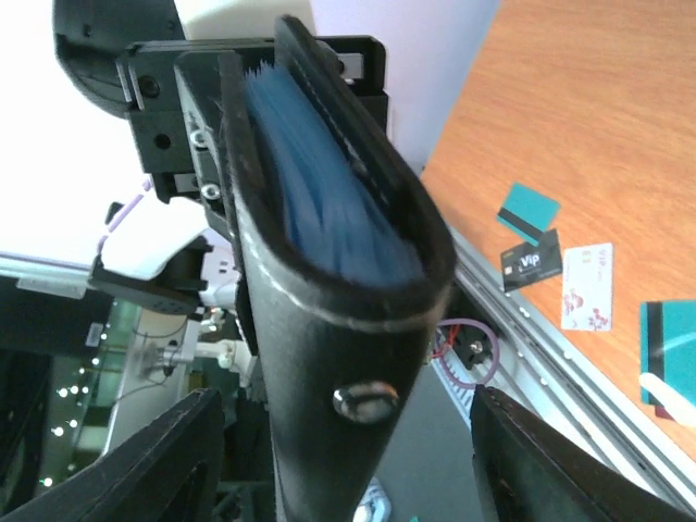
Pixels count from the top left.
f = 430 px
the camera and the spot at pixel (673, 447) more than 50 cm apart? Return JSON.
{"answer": false}
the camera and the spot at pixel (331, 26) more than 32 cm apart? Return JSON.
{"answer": true}
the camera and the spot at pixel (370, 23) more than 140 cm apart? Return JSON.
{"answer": false}
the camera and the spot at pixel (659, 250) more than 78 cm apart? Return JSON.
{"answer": false}
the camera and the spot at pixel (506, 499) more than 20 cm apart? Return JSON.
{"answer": false}
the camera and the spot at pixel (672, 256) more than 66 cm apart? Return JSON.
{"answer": false}
